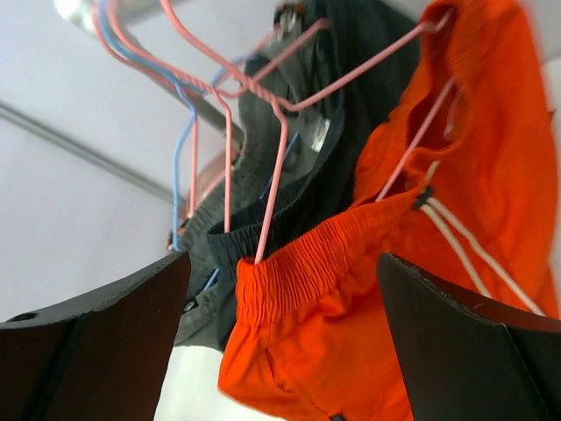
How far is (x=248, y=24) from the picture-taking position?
559 mm

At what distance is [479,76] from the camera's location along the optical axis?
300 mm

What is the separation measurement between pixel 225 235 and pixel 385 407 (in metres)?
0.21

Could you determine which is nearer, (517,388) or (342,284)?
(517,388)

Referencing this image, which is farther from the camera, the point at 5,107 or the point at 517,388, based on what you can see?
the point at 5,107

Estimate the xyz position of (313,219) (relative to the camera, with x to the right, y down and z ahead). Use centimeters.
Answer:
(2.7, 0.7, 32.7)

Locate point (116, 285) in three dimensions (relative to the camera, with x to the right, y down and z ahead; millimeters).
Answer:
(-48, 21, 97)

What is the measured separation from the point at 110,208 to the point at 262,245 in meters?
0.80

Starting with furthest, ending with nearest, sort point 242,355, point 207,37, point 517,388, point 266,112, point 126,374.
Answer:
1. point 207,37
2. point 266,112
3. point 242,355
4. point 126,374
5. point 517,388

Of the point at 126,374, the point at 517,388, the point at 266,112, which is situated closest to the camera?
the point at 517,388

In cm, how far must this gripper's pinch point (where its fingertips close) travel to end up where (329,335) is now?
14.6

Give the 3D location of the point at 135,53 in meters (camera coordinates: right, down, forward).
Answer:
(-0.112, -0.119, 0.254)

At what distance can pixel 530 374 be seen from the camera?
0.06m

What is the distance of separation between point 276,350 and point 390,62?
300 millimetres

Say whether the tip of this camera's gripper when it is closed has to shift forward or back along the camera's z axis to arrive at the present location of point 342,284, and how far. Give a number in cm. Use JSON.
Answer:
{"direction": "forward", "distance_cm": 12.6}

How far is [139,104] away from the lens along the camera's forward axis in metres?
0.77

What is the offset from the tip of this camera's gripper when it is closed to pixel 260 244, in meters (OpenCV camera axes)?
(-0.016, 0.006, 0.103)

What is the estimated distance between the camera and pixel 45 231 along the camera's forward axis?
785 millimetres

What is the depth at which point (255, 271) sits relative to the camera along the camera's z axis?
24.7 centimetres

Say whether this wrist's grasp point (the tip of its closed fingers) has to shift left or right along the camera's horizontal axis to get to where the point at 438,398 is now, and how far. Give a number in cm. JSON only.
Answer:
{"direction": "right", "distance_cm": 4.2}

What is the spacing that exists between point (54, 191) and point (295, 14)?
2.469 ft

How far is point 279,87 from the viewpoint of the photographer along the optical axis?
0.33 meters

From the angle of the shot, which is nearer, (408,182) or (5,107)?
(408,182)

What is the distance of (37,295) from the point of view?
0.75 metres

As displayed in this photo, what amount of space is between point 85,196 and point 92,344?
0.92 m

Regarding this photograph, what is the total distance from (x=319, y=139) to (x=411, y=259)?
144 millimetres

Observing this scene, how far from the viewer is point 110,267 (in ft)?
2.92
